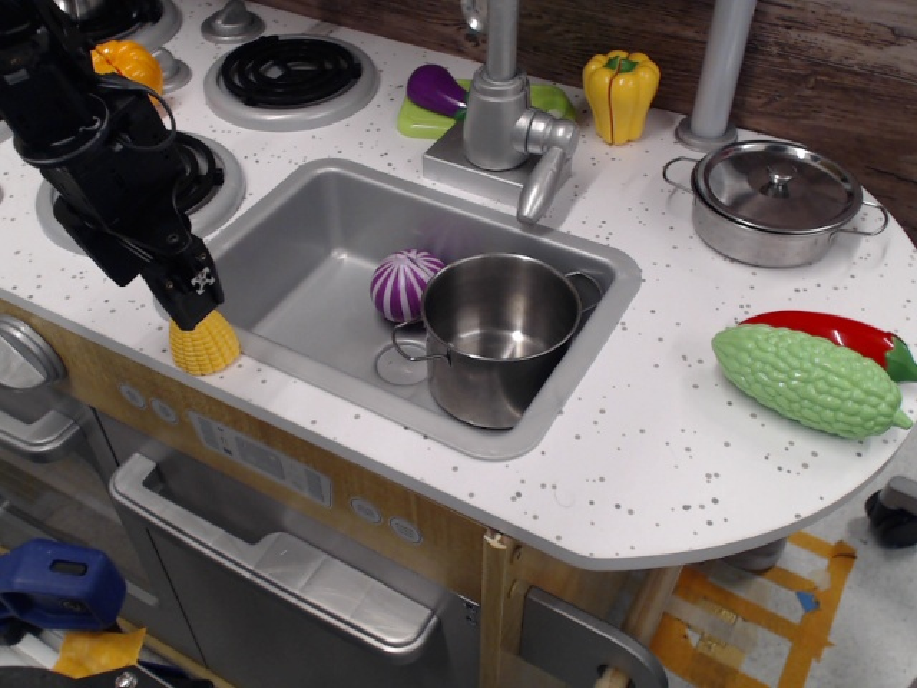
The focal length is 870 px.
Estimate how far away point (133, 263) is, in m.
0.452
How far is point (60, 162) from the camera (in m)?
0.346
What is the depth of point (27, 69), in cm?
32.2
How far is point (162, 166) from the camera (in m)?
0.389
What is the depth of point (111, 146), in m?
0.362
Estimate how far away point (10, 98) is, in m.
0.328
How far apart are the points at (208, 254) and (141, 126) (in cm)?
6.2
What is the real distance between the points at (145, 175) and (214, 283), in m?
0.061
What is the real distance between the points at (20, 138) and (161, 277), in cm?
7.7
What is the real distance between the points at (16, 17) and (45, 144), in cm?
5.8
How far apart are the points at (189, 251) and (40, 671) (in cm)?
18.3
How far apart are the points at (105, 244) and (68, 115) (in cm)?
10.1
